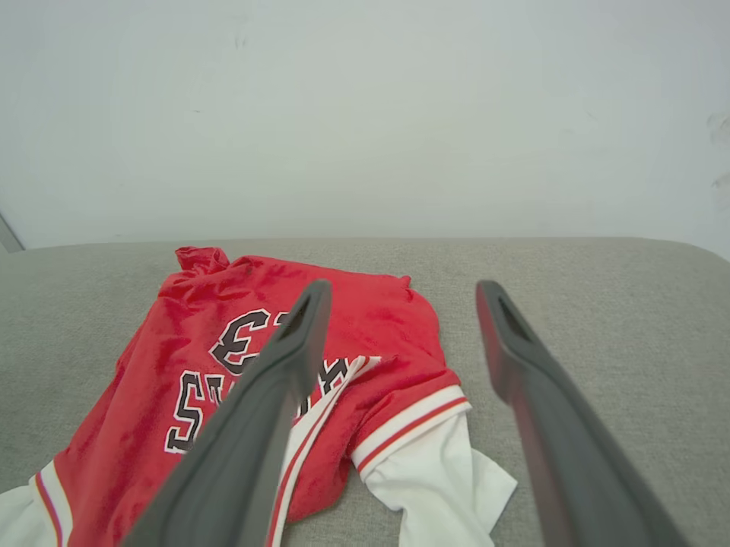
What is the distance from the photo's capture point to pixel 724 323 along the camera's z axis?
11.95 inches

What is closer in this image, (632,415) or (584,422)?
(584,422)

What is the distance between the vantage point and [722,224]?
0.561 m

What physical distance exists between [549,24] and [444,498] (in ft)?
1.885

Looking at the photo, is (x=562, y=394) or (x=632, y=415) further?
(x=632, y=415)

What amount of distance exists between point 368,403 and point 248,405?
0.170 m

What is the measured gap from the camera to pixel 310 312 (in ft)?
0.311

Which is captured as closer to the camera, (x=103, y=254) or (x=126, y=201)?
(x=103, y=254)

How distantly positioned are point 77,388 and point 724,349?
547 millimetres

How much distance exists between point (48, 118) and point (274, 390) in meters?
0.871

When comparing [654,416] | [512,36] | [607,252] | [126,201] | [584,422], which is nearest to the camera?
[584,422]

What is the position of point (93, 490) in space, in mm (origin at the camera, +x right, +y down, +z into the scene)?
(-165, 132, 233)

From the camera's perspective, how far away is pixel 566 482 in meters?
0.060

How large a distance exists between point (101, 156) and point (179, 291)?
49.0cm

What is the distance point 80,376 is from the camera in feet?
1.105

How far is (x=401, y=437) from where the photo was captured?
0.710ft

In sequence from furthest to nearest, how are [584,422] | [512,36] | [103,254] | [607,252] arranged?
[103,254], [512,36], [607,252], [584,422]

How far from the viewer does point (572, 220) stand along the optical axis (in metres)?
0.605

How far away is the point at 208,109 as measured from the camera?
62.0 centimetres

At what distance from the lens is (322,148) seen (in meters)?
0.619

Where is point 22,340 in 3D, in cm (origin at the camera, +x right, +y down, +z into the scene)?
(-34.8, 6.8, 39.3)

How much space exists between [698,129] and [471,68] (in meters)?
0.357

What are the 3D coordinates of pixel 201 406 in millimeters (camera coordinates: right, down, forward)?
(-124, 101, 292)
